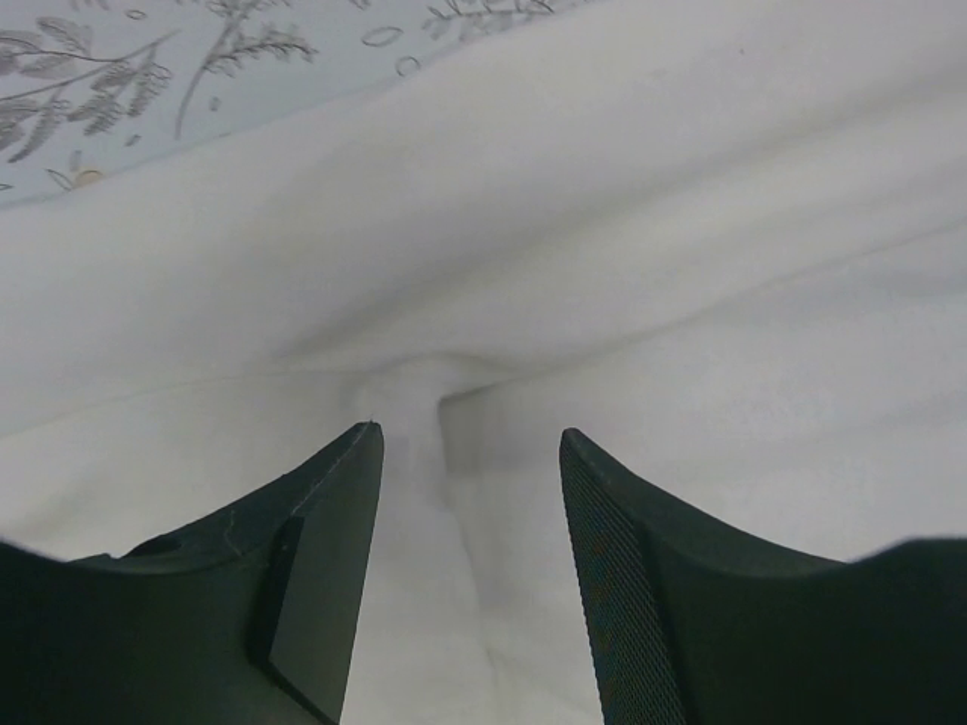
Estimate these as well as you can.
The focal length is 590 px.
my fingertips and the white cloth at (662,227): how far apart?
A: 2 in
B: 3 in
B
